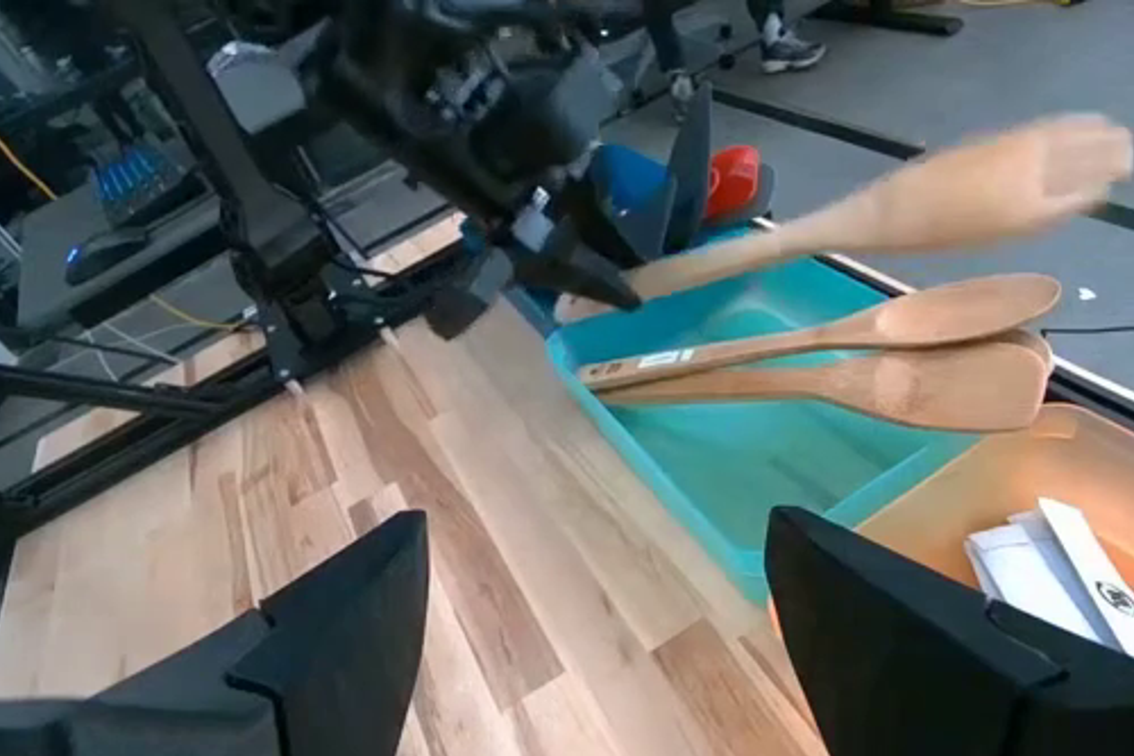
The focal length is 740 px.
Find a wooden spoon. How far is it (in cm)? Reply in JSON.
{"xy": [967, 309], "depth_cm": 38.3}
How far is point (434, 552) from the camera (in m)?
0.52
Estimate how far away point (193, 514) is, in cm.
64.2
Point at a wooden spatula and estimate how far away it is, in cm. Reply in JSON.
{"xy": [967, 387], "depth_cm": 36.7}
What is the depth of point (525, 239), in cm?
37.9
